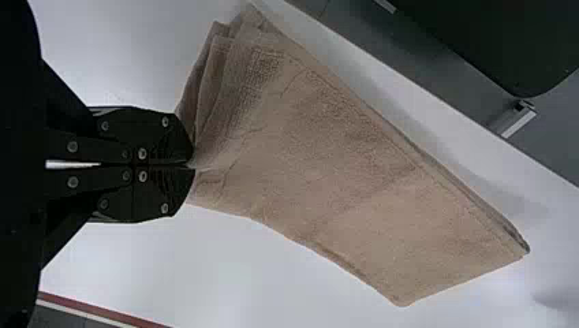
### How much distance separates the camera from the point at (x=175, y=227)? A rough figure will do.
0.38m

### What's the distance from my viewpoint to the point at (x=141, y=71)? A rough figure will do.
0.26m

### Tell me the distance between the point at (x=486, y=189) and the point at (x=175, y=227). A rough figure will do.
0.37m

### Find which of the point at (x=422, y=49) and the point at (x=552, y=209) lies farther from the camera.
the point at (x=422, y=49)

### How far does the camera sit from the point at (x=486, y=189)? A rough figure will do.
0.31m

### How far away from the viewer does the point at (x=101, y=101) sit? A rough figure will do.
0.28m

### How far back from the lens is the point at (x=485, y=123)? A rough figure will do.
1.14m

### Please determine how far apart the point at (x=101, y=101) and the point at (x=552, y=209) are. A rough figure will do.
0.49m

